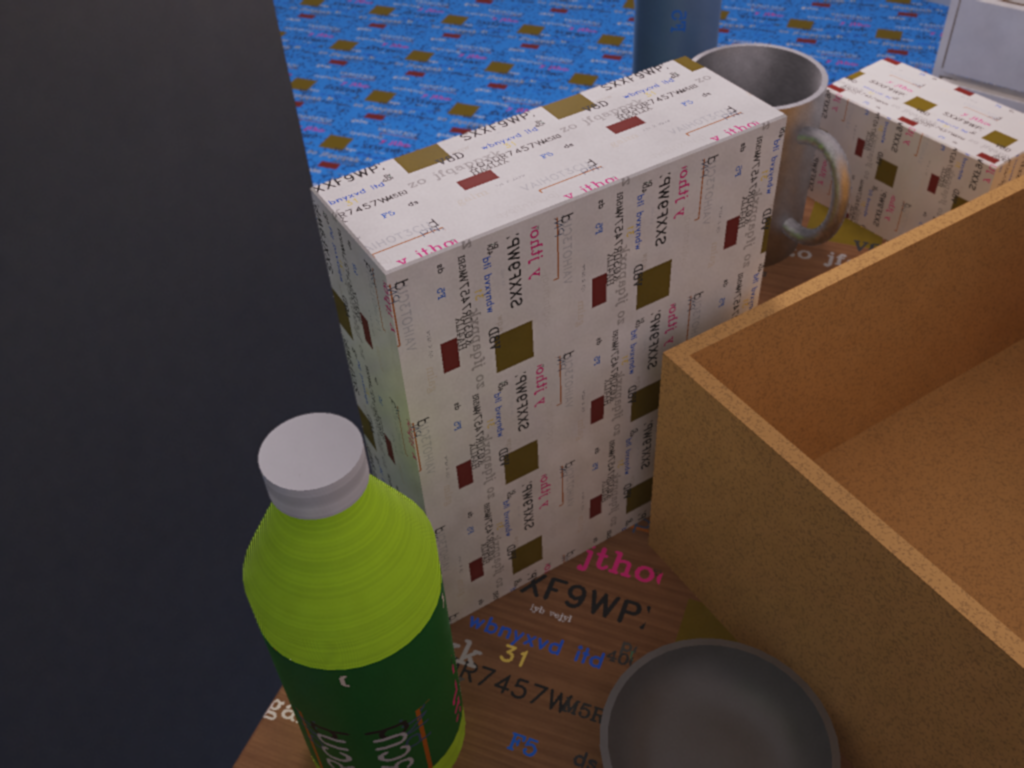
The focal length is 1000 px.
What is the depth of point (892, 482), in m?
0.480
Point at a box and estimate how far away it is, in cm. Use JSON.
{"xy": [544, 307], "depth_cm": 35.0}
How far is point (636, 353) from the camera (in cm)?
39.4
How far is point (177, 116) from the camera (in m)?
0.726
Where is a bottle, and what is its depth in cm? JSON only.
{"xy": [353, 604], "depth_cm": 30.0}
